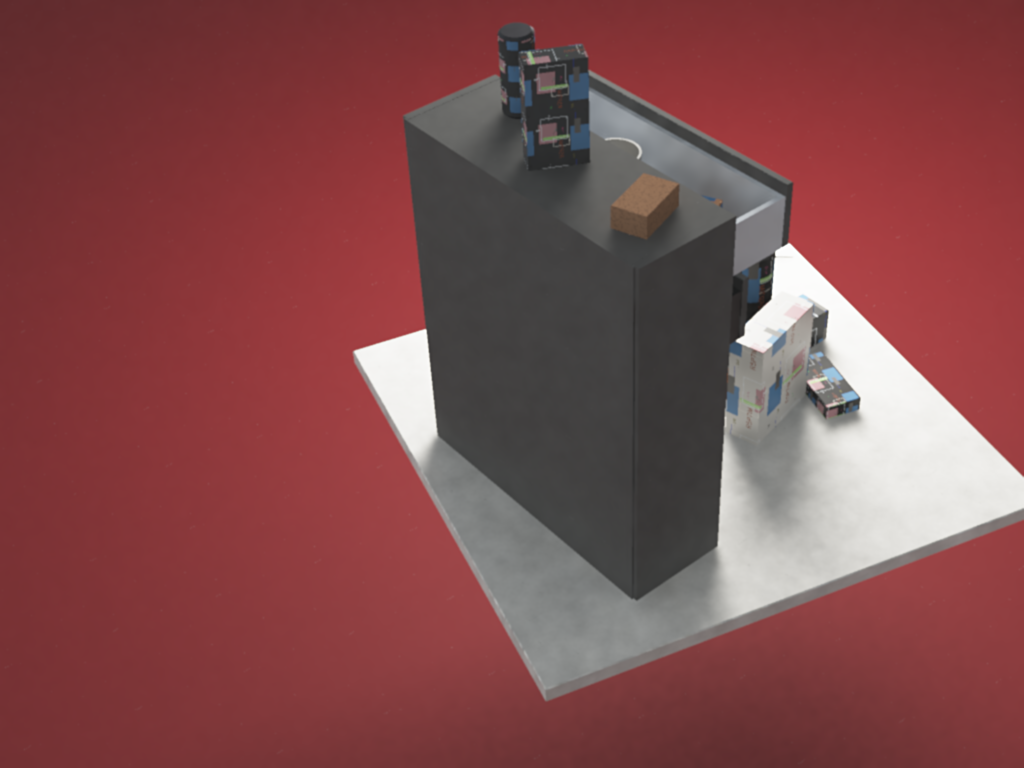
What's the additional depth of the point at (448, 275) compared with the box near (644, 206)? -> 0.38 m.
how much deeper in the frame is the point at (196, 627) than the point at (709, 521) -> 0.93 m.
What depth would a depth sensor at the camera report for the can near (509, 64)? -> 2.25 m.
